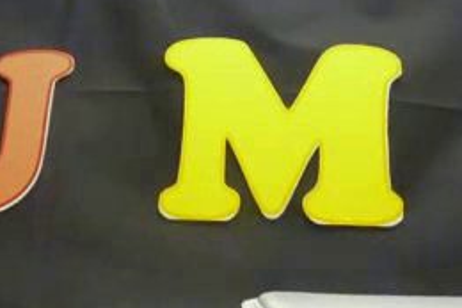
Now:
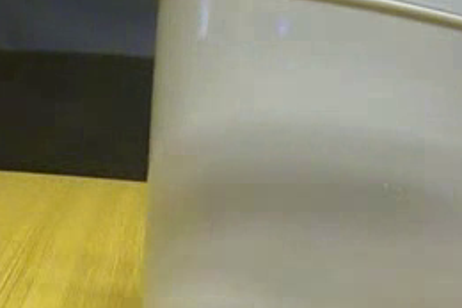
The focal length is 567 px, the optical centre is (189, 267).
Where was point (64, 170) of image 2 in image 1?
out of view
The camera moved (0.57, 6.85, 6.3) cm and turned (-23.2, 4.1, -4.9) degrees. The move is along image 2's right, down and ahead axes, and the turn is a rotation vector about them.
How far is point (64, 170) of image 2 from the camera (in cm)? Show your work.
In image 1: out of view, so can't triangulate
Depth by eye ≈ 71.4 cm
